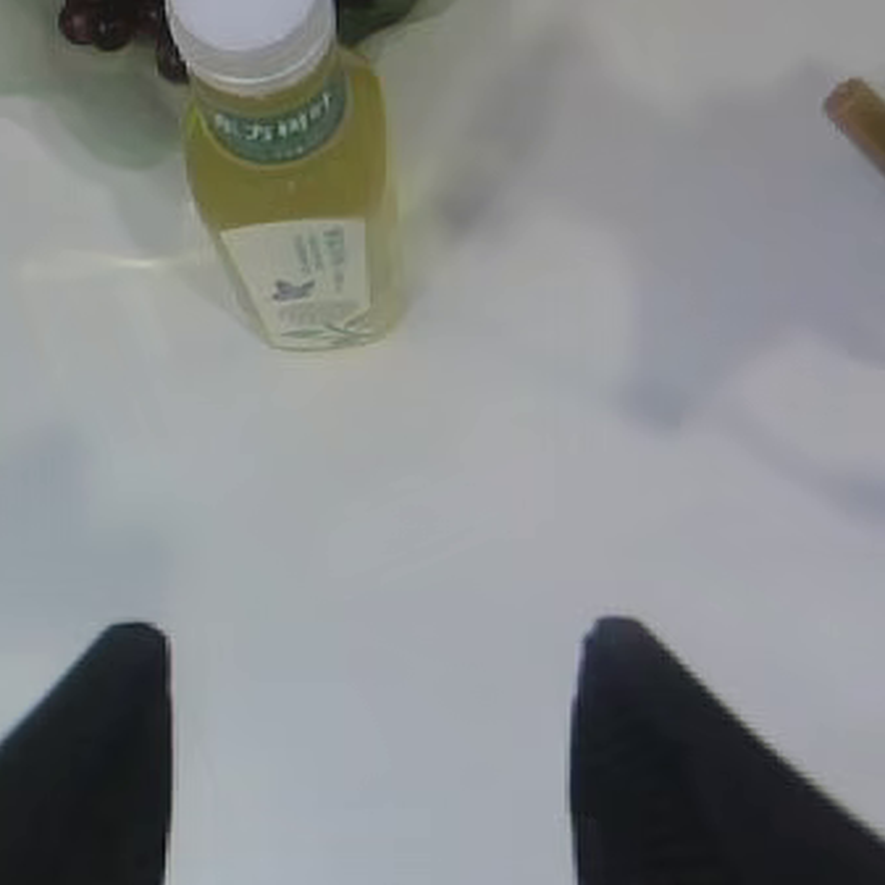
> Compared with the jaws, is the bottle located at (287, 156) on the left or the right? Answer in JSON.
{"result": "left"}
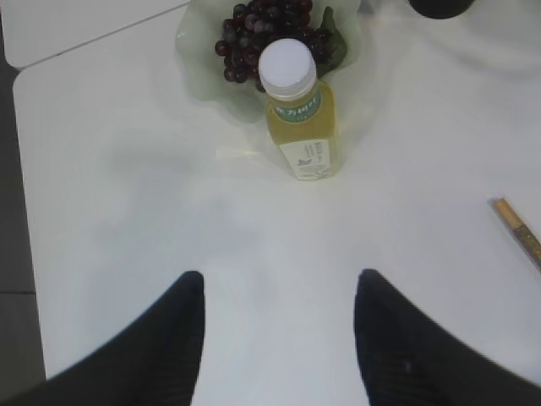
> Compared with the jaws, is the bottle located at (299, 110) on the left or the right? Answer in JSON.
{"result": "right"}
